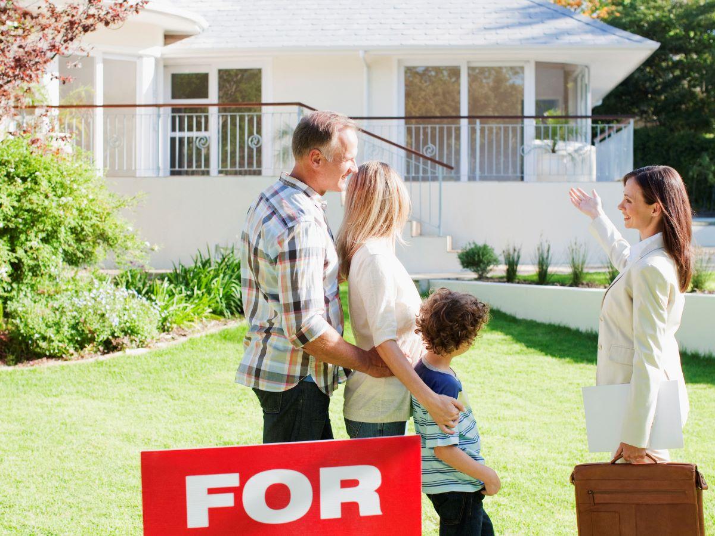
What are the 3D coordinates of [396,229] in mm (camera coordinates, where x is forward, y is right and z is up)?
(2793, 138, 136)

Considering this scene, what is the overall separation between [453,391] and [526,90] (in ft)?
44.8

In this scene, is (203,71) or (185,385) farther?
(203,71)

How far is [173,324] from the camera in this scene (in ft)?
27.4

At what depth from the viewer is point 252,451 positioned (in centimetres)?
239

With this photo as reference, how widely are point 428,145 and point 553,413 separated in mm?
9299

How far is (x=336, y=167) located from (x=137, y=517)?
7.58 ft

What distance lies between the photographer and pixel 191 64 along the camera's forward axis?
15.8 m

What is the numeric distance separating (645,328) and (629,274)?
8.9 inches

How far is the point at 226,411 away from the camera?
19.3ft

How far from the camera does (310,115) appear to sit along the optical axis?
2.65 m

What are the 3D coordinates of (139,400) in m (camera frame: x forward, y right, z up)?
(6.17, -1.72, -1.04)

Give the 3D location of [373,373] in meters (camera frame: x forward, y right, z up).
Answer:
(2.69, 0.06, -0.36)

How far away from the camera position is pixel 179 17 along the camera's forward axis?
48.0 feet

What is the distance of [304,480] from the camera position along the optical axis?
7.94 feet

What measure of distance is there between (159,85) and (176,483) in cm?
1425

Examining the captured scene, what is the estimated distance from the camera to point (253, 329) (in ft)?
9.00

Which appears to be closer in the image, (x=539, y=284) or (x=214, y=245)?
(x=539, y=284)

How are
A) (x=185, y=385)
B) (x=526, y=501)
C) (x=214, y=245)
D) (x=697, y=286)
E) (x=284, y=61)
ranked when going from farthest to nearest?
(x=284, y=61) → (x=214, y=245) → (x=697, y=286) → (x=185, y=385) → (x=526, y=501)

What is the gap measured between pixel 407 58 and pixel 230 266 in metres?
7.20

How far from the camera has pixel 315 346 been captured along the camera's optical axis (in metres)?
2.54

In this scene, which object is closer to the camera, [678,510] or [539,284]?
[678,510]

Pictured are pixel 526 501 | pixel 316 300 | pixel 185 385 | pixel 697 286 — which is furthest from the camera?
pixel 697 286
